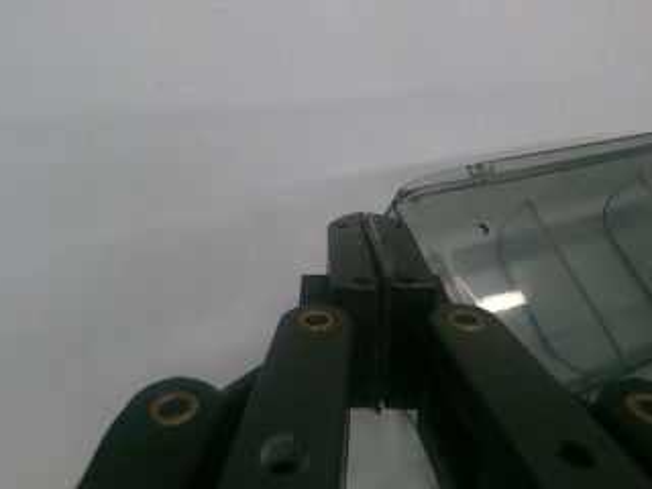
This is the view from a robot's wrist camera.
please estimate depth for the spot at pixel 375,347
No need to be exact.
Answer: Depth: 8 centimeters.
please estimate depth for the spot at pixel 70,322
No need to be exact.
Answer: Depth: 13 centimeters.
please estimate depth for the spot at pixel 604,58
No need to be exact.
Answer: Depth: 27 centimeters.
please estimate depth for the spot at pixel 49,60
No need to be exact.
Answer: Depth: 17 centimeters.
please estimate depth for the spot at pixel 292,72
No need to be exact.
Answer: Depth: 20 centimeters.
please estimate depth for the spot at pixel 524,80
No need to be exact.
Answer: Depth: 24 centimeters.
